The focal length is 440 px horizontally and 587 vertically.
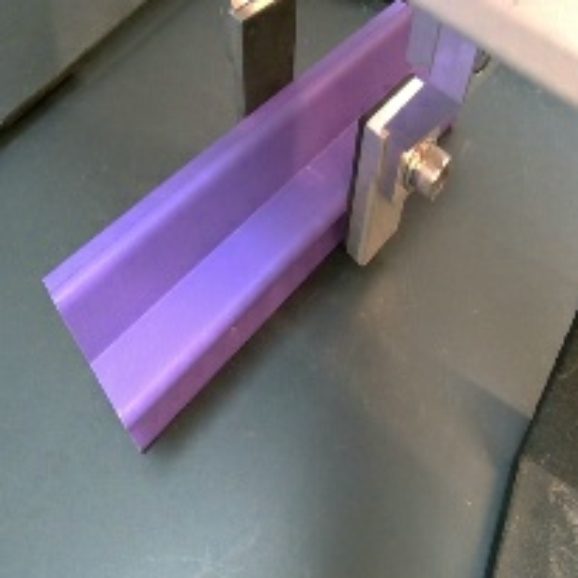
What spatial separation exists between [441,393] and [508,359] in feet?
0.076

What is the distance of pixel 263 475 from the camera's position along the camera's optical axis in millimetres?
118

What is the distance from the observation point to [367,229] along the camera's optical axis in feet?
0.434

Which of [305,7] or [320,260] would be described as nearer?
[320,260]

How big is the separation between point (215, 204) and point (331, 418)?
0.185 ft

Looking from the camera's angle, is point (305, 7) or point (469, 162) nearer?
point (469, 162)

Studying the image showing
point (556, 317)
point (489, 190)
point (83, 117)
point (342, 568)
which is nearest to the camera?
point (342, 568)

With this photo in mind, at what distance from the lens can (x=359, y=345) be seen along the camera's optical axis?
0.442 feet

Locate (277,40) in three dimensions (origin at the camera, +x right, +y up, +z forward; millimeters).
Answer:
(-4, 63, 146)

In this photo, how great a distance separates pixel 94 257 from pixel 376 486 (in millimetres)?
84

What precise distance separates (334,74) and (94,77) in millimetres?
118

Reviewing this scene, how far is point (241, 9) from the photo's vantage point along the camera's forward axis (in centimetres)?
13.6

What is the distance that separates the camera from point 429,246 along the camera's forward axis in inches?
5.96

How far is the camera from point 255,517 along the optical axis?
113 millimetres

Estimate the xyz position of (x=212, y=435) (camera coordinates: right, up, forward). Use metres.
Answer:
(-0.021, -0.030, 0.123)

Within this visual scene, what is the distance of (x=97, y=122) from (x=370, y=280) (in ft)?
0.415

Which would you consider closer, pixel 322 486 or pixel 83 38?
pixel 322 486

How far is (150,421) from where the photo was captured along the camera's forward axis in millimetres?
117

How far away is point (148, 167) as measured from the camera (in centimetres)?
17.2

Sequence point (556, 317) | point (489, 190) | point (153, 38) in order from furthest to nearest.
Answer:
point (153, 38) > point (489, 190) > point (556, 317)

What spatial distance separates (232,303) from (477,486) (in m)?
0.074

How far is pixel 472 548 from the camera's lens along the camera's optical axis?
0.357ft

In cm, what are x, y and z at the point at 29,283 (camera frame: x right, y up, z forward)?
(-8.8, 0.1, 14.8)
